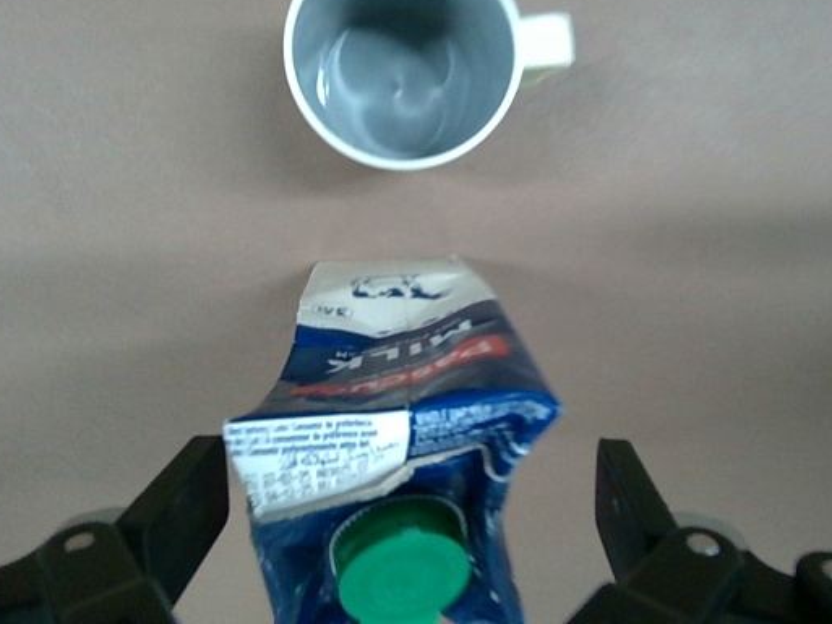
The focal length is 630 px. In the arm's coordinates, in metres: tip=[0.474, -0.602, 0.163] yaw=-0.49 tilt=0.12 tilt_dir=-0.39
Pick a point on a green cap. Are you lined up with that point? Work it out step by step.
Green cap: at (401, 563)
Spot straight below the gripper: (411, 479)
Offset right in the picture ≈ -0.004 m
Offset up in the picture ≈ -0.003 m
Picture right, in the arm's axes = (cos(yaw), sin(yaw)) = (cos(-0.49), sin(-0.49)) = (0.882, -0.471)
Picture up, in the arm's axes = (-sin(yaw), cos(yaw)) = (0.471, 0.882)
Move = offset right · picture right + offset up · picture up = -0.004 · (0.882, -0.471) + (-0.003) · (0.471, 0.882) = (-0.005, -0.001) m
Target = tip + move = (0.474, -0.602) + (-0.005, -0.001) = (0.469, -0.603) m
Length of the move = √((-0.005)² + (-0.001)²) = 0.005 m
Lined up (within 0.02 m)? 0.005 < 0.02, so yes
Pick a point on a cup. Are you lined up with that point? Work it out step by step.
Cup: at (411, 49)
Spot straight below the gripper: (411, 479)
Offset right in the picture ≈ 0.011 m
Offset up in the picture ≈ 0.144 m
Picture right, in the arm's axes = (cos(yaw), sin(yaw)) = (cos(-0.49), sin(-0.49)) = (0.882, -0.471)
Picture up, in the arm's axes = (-sin(yaw), cos(yaw)) = (0.471, 0.882)
Move = offset right · picture right + offset up · picture up = 0.011 · (0.882, -0.471) + 0.144 · (0.471, 0.882) = (0.078, 0.122) m
Target = tip + move = (0.474, -0.602) + (0.078, 0.122) = (0.552, -0.480) m
Length of the move = √(0.078² + 0.122²) = 0.145 m
Lined up (within 0.02 m)? 0.145 ≥ 0.02, so no
